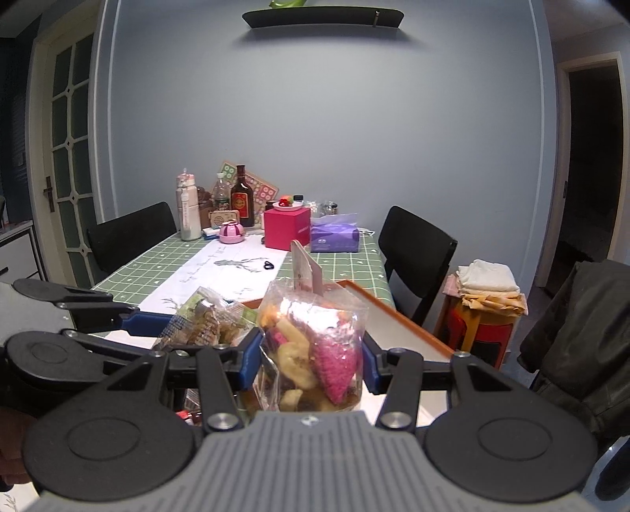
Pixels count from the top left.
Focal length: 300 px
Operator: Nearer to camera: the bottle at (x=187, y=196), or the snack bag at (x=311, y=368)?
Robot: snack bag
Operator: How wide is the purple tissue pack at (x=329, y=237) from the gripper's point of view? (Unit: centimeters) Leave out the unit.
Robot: 14.6
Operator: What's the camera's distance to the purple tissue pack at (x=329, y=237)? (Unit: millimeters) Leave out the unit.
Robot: 888
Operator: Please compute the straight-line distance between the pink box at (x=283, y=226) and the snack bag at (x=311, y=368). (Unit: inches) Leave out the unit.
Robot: 31.4
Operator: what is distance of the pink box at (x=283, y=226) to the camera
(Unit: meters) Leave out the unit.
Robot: 0.897
